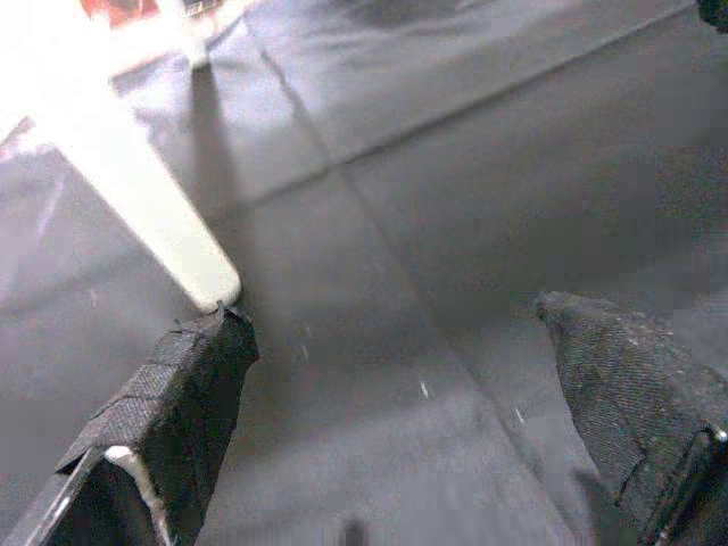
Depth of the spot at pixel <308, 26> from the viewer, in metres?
0.500 metres
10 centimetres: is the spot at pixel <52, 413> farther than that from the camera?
yes
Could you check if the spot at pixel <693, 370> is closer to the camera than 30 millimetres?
no
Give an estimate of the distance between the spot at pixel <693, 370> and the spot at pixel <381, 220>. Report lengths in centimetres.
17.7 centimetres
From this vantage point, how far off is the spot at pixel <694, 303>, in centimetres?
16.3 centimetres
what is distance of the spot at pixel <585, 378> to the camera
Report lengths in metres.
0.085 metres
